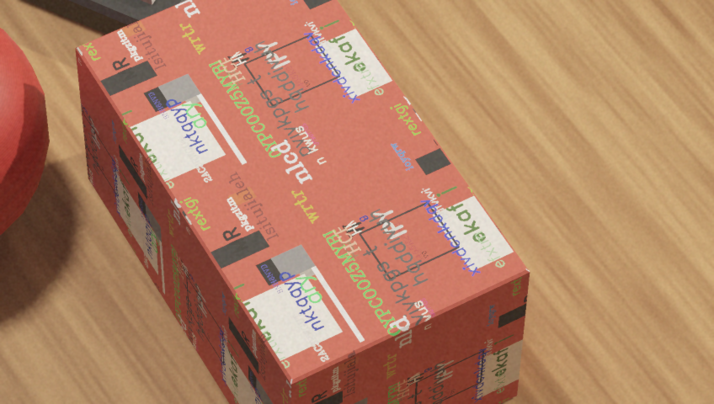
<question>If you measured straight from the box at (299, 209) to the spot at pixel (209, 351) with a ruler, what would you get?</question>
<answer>64 mm</answer>
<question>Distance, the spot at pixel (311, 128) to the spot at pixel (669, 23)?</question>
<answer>166 mm</answer>
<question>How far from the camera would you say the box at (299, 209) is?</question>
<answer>910 mm</answer>
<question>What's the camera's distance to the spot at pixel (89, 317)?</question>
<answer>970 mm</answer>
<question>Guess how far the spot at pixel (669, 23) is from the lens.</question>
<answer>1039 mm</answer>
